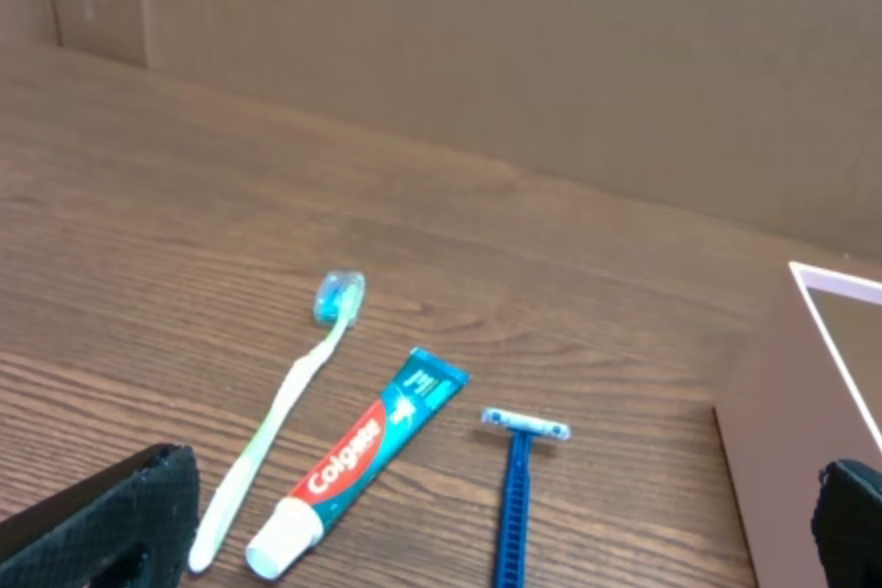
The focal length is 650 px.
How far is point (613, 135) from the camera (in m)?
0.592
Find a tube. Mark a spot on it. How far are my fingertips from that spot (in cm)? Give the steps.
Where the fingertips would meet: pixel (496, 484), depth ~ 9.5 cm
Tube: pixel (429, 381), depth ~ 33.7 cm
Forward = object depth - fingertip depth = 33.7 - 9.5 = 24.2 cm
Right of the fingertips ~ -3.7 cm
Down from the fingertips ~ 3.2 cm
Distance = sqrt(forward**2 + right**2 + down**2) = sqrt(24.2**2 + (-3.7)**2 + 3.2**2) = 24.7 cm
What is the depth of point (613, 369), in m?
0.392
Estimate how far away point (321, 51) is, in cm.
59.7
